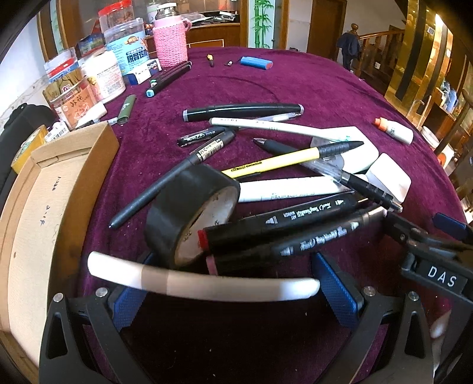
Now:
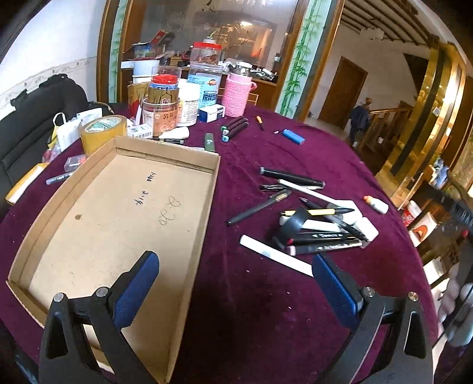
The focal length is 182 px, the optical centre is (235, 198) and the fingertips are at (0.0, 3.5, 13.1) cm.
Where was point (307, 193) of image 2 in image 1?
[267, 128]
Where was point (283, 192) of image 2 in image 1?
[217, 138]
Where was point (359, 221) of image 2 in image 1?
[376, 164]
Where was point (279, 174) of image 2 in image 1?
[212, 110]
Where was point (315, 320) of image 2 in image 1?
out of view
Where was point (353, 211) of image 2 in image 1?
[361, 146]
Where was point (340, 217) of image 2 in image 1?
[335, 161]
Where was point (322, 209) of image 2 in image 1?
[298, 152]
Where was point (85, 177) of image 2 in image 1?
[14, 209]
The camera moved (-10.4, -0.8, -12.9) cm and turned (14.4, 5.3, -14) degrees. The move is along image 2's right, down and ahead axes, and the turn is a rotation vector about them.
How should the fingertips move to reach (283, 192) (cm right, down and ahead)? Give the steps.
In image 1: (217, 138)
Lens distortion: small
Corrected for the turn = (217, 138) rotated by (-14.4, -5.3, 14) degrees = (210, 181)
Parallax in x = 210 - 283 = -73 px
Pixels from centre = 210 - 235 = -25 px
Depth = (focal length · move right - pixels from centre · move ahead) / parallax = (182 · (-10.4) - (-25) · (-12.9)) / (-73) = (-1892.8 - 322.5) / (-73) = -2215.3 / (-73) = 30.3 cm
Right of the camera ≈ 8.2 cm
Down from the camera ≈ -1.1 cm
Offset = (right, down, depth) - fingertips = (8.2, -1.1, 30.3) - (0.0, 3.5, 13.1) = (8.2, -4.6, 17.2) cm
Would closing now pinch that exact spot? no
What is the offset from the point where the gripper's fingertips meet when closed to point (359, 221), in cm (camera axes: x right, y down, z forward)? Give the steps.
In image 1: (376, 164)
Lens distortion: too large to triangulate
Depth by eye ≈ 27.0 cm
Right of the camera ≈ 22.3 cm
Down from the camera ≈ 4.1 cm
Offset = (right, down, depth) - fingertips = (22.3, 4.1, 27.0) - (0.0, 3.5, 13.1) = (22.3, 0.6, 13.9) cm
Would closing now pinch that exact spot? no
